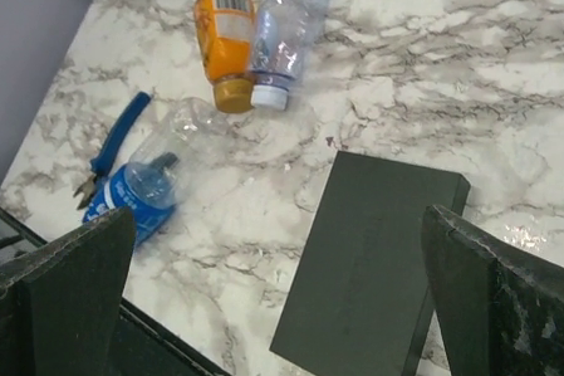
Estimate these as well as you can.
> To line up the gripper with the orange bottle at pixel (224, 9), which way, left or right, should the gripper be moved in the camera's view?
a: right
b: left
b
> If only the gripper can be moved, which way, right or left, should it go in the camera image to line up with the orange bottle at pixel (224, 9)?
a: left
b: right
a
